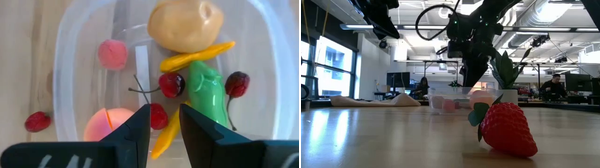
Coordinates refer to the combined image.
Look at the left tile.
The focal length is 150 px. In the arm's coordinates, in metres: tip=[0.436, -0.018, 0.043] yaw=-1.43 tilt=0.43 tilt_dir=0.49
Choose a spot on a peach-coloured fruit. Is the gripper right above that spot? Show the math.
Peach-coloured fruit: pixel (106, 123)
Going straight down, the gripper lands at: (168, 104)
Gap right in the image ≈ -0.050 m
Gap up in the image ≈ -0.013 m
Image right, in the arm's axes = (cos(yaw), sin(yaw)) = (cos(-1.43), sin(-1.43)) = (0.140, -0.990)
Image up, in the arm's axes = (-sin(yaw), cos(yaw)) = (0.990, 0.140)
Move = gap right · image right + gap up · image up = -0.050 · (0.140, -0.990) + (-0.013) · (0.990, 0.140) = (-0.020, 0.048) m
Goal = tip + move = (0.436, -0.018) + (-0.020, 0.048) = (0.416, 0.030) m
Length of the move = √((-0.020)² + 0.048²) = 0.052 m
Lined up (within 0.02 m)? 0.052 ≥ 0.02, so no
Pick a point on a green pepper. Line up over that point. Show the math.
Green pepper: pixel (206, 95)
Going straight down, the gripper lands at: (168, 104)
Gap right in the image ≈ 0.032 m
Gap up in the image ≈ 0.011 m
Image right, in the arm's axes = (cos(yaw), sin(yaw)) = (cos(-1.43), sin(-1.43)) = (0.140, -0.990)
Image up, in the arm's axes = (-sin(yaw), cos(yaw)) = (0.990, 0.140)
Move = gap right · image right + gap up · image up = 0.032 · (0.140, -0.990) + 0.011 · (0.990, 0.140) = (0.015, -0.030) m
Goal = tip + move = (0.436, -0.018) + (0.015, -0.030) = (0.451, -0.048) m
Length of the move = √(0.015² + (-0.030)²) = 0.034 m
Lined up before the move (within 0.02 m)? 0.034 ≥ 0.02, so no
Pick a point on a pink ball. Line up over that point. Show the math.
Pink ball: pixel (112, 53)
Going straight down, the gripper lands at: (168, 104)
Gap right in the image ≈ -0.049 m
Gap up in the image ≈ 0.047 m
Image right, in the arm's axes = (cos(yaw), sin(yaw)) = (cos(-1.43), sin(-1.43)) = (0.140, -0.990)
Image up, in the arm's axes = (-sin(yaw), cos(yaw)) = (0.990, 0.140)
Move = gap right · image right + gap up · image up = -0.049 · (0.140, -0.990) + 0.047 · (0.990, 0.140) = (0.040, 0.055) m
Goal = tip + move = (0.436, -0.018) + (0.040, 0.055) = (0.476, 0.037) m
Length of the move = √(0.040² + 0.055²) = 0.068 m
Lined up before the move (within 0.02 m)? 0.068 ≥ 0.02, so no
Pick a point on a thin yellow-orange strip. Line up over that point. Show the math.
Thin yellow-orange strip: pixel (196, 57)
Going straight down, the gripper lands at: (168, 104)
Gap right in the image ≈ 0.026 m
Gap up in the image ≈ 0.044 m
Image right, in the arm's axes = (cos(yaw), sin(yaw)) = (cos(-1.43), sin(-1.43)) = (0.140, -0.990)
Image up, in the arm's axes = (-sin(yaw), cos(yaw)) = (0.990, 0.140)
Move = gap right · image right + gap up · image up = 0.026 · (0.140, -0.990) + 0.044 · (0.990, 0.140) = (0.047, -0.020) m
Goal = tip + move = (0.436, -0.018) + (0.047, -0.020) = (0.483, -0.038) m
Length of the move = √(0.047² + (-0.020)²) = 0.051 m
Lined up before the move (within 0.02 m)? 0.051 ≥ 0.02, so no
